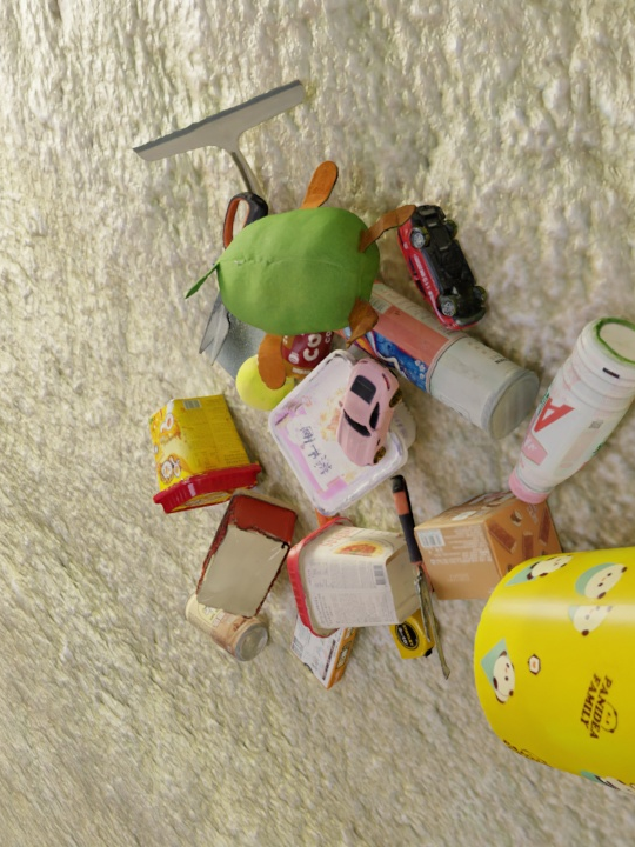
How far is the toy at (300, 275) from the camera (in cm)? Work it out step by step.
Edges: (185, 295), (413, 207)
Real size across the view: about 23.3 cm
Size in the image = sqrt((413 - 185)^2 + (295 - 207)^2) = 244 px
Focal length: about 1080 px
Depth = focal length * real size / size in the image = 1080 * 23.3 / 244 = 103.1 cm
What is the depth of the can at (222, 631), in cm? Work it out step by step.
Edges: (184, 611), (269, 641)
Real size across the view: about 12.0 cm
Size in the image = sqrt((269 - 184)^2 + (641 - 611)^2) = 90 px
Depth = focal length * real size / size in the image = 1080 * 12.0 / 90 = 144.0 cm
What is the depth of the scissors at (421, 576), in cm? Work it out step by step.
Edges: (398, 475), (446, 678)
Real size across the view: about 20.6 cm
Size in the image = sqrt((446 - 398)^2 + (678 - 475)^2) = 209 px
Depth = focal length * real size / size in the image = 1080 * 20.6 / 209 = 106.4 cm
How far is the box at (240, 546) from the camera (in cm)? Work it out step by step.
Edges: (269, 499), (224, 611)
Real size across the view: about 14.8 cm
Size in the image = sqrt((269 - 224)^2 + (611 - 499)^2) = 121 px
Depth = focal length * real size / size in the image = 1080 * 14.8 / 121 = 132.1 cm
